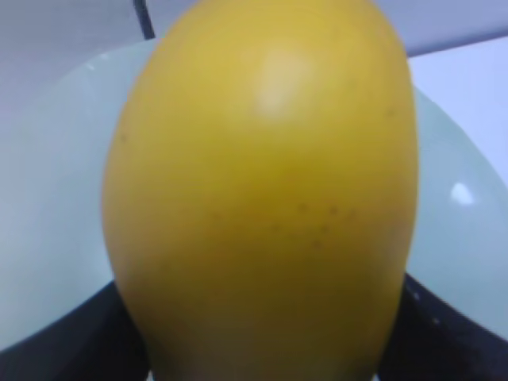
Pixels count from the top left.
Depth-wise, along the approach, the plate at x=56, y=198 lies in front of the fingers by 42 millimeters.
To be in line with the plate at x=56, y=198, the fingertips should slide 81 millimeters to the left.
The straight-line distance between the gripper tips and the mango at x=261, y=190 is 65 millimeters.
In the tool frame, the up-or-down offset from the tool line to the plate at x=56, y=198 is 12 millimeters up.
